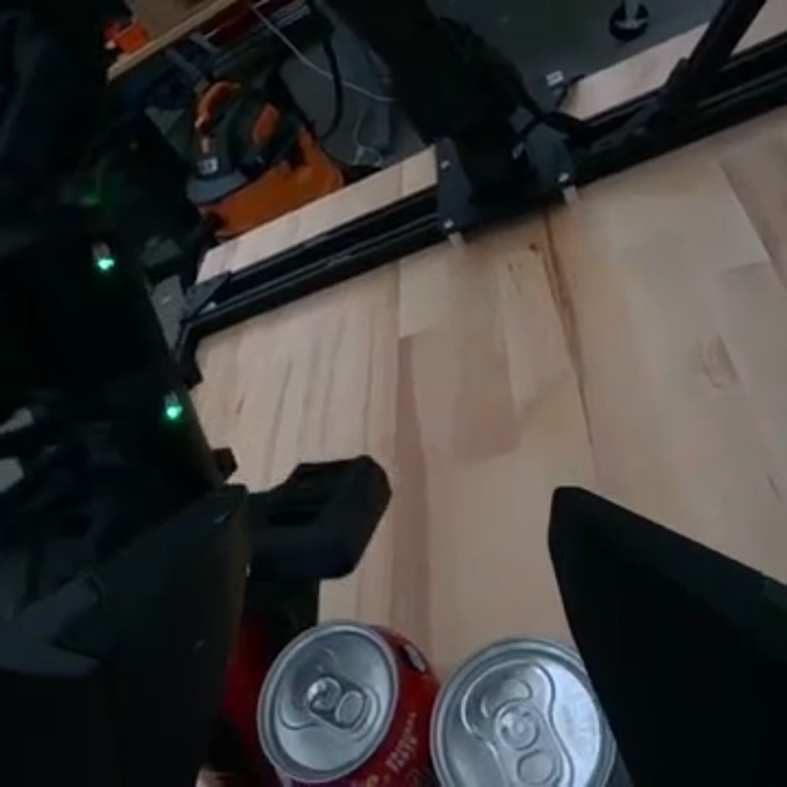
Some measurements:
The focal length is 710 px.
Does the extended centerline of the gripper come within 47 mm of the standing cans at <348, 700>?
No.
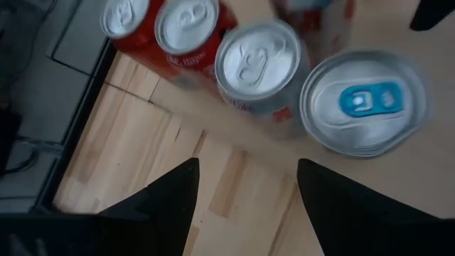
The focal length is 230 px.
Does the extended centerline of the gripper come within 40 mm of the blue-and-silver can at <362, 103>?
No.
